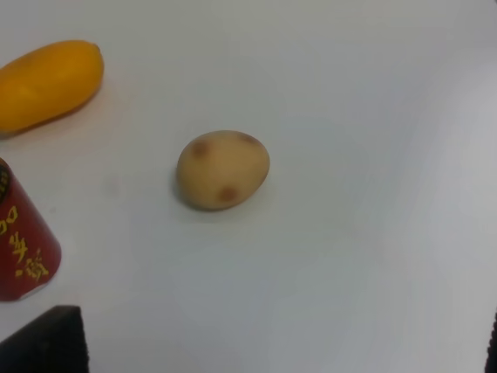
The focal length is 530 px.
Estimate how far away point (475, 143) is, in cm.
49.4
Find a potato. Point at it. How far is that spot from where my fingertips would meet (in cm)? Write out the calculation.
Where the fingertips would meet: at (291, 342), depth ~ 12.0 cm
Potato: at (222, 170), depth ~ 40.9 cm
Forward = object depth - fingertip depth = 40.9 - 12.0 = 28.9 cm
Right of the fingertips ~ -4.7 cm
Down from the fingertips ~ -6.0 cm
Straight-line distance = sqrt(forward**2 + right**2 + down**2) = sqrt(28.9**2 + (-4.7)**2 + (-6.0)**2) = 29.9 cm
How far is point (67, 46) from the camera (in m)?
0.481
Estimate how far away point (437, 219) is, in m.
0.446
